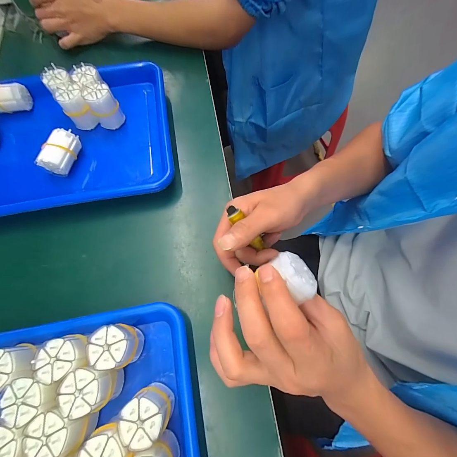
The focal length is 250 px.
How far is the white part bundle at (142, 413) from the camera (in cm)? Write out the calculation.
Edge pixels: (171, 390), (122, 443)
Actual size ~ 7.1 cm
Size in the image = sqrt((171 - 122)**2 + (443 - 390)**2) = 72 px
Depth = focal length * actual size / size in the image = 250 * 7.1 / 72 = 24.7 cm
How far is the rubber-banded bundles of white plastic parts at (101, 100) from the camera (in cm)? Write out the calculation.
Edge pixels: (78, 64), (118, 128)
Actual size ~ 11.6 cm
Size in the image = sqrt((118 - 78)**2 + (128 - 64)**2) = 75 px
Depth = focal length * actual size / size in the image = 250 * 11.6 / 75 = 38.7 cm
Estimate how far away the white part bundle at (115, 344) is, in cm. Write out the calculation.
Edge pixels: (86, 346), (143, 346)
Actual size ~ 6.1 cm
Size in the image = 143 - 86 = 57 px
Depth = focal length * actual size / size in the image = 250 * 6.1 / 57 = 26.8 cm
